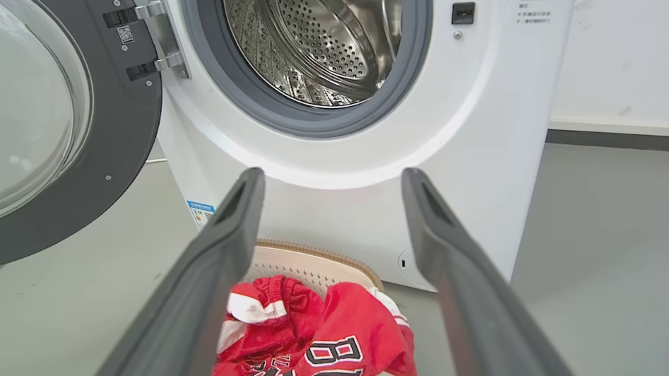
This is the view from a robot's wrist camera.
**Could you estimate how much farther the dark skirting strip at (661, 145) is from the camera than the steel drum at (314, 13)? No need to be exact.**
12 cm

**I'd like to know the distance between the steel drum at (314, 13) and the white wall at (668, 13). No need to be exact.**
79 cm

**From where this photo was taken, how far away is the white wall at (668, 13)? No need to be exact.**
73 cm

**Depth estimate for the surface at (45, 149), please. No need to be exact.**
43 cm

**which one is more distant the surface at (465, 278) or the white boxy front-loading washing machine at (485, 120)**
the white boxy front-loading washing machine at (485, 120)

